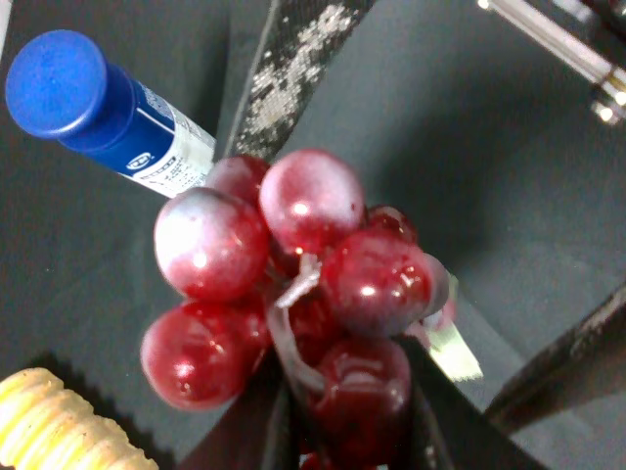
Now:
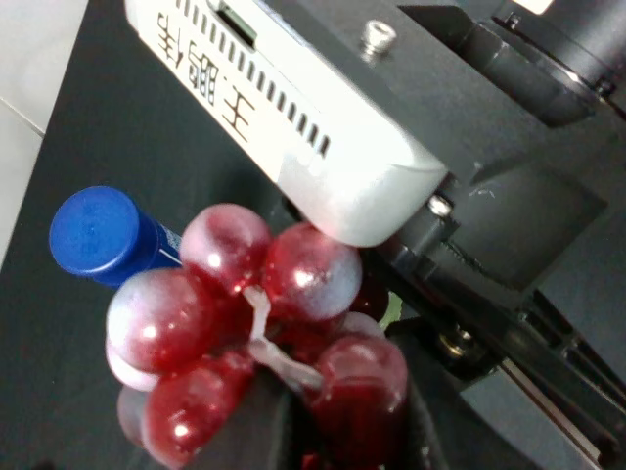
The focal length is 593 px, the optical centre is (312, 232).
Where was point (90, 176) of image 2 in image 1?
hidden
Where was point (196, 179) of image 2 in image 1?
[184, 45]
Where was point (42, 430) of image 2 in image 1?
[40, 320]
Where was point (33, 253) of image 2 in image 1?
[13, 135]
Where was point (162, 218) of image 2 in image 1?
[150, 91]
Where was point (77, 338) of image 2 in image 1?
[69, 224]
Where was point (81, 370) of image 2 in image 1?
[76, 258]
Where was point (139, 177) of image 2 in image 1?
[121, 45]
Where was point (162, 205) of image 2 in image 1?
[149, 75]
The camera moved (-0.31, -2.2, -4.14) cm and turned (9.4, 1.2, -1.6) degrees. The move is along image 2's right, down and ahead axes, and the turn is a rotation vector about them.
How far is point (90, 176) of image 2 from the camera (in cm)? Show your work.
Match in image 1: hidden, so can't triangulate
Depth by eye ≈ 49.9 cm
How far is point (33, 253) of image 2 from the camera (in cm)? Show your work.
Match in image 1: (13, 135)
Lens distortion: small
With the camera's turn undone = (13, 135) rotated by (-9.4, -1.2, 1.6) degrees = (3, 224)
Parallax in x = 3 - 33 = -30 px
Pixels from centre = 3 - 312 = -309 px
Depth = (focal length * move right - pixels from centre * move ahead) / parallax = (593 * (-0.31) - (-309) * (-4.14)) / (-30) = (-183.83 - 1279.26) / (-30) = -1463.09 / (-30) = 48.8 cm
